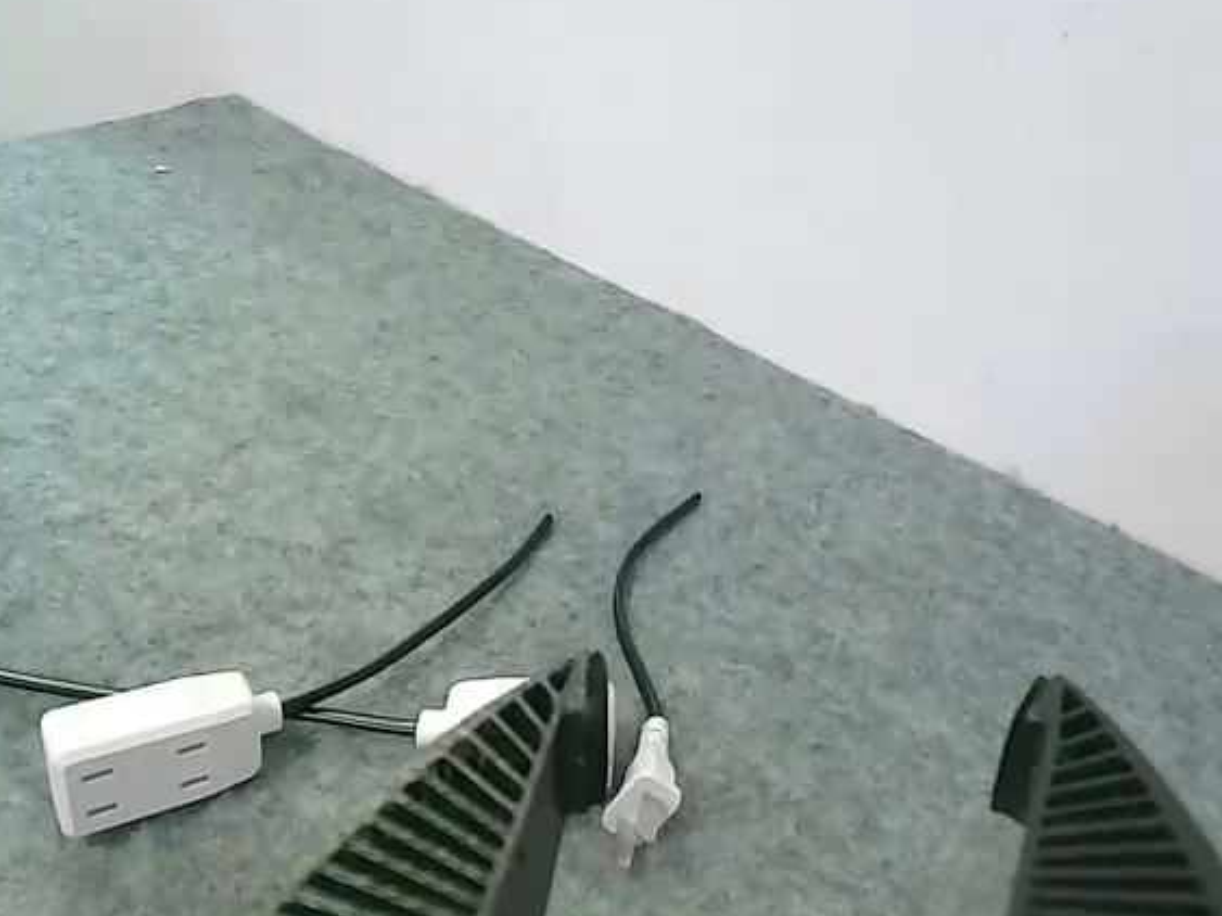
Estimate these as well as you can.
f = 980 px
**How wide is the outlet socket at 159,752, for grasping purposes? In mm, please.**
approx. 33 millimetres

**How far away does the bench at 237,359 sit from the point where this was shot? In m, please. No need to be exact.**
approx. 0.42 metres

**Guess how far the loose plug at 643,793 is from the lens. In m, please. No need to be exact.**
approx. 0.28 metres

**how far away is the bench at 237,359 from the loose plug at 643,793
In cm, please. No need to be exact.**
approx. 27 centimetres

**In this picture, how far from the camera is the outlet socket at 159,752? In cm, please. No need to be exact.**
approx. 26 centimetres

